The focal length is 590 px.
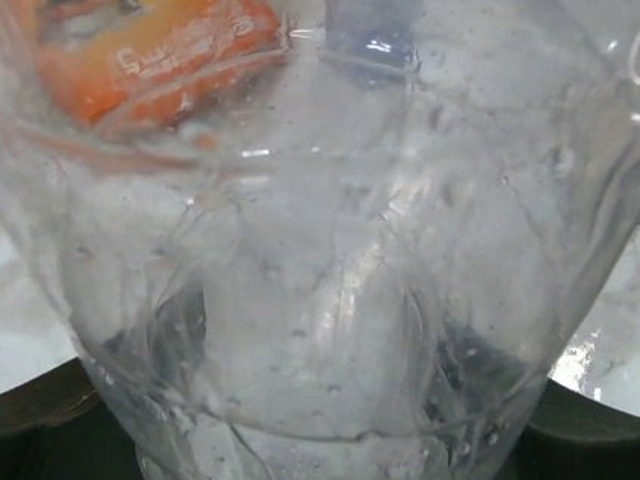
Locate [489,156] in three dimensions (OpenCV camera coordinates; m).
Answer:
(0.072, -0.035, 0.250)

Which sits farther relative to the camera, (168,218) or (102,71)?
(102,71)

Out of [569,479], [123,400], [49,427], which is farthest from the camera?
[123,400]

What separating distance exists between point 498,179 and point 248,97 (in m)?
0.114

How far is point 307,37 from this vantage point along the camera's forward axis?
0.893 feet

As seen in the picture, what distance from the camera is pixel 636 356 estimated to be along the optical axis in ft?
0.718

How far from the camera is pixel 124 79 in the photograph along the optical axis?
257 mm

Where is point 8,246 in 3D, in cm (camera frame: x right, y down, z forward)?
(-12.6, 0.2, 24.1)

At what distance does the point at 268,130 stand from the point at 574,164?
5.26 inches

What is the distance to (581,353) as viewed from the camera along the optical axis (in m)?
0.220

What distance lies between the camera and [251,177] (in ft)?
0.819

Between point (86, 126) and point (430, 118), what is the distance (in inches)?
5.81

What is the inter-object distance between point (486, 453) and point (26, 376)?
193 mm

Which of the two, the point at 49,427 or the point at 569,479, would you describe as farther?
the point at 49,427

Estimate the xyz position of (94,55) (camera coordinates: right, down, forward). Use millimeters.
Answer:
(-101, -83, 264)

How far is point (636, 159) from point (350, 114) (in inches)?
5.11

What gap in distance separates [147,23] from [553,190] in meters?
0.194

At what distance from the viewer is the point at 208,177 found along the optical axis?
0.248 meters

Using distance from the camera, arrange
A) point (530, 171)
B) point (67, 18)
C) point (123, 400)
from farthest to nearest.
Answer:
point (67, 18), point (530, 171), point (123, 400)

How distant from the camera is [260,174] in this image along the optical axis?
0.251m

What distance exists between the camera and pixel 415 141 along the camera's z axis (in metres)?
0.254

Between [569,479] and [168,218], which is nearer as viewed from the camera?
[569,479]

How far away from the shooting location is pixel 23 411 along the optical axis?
7.8cm
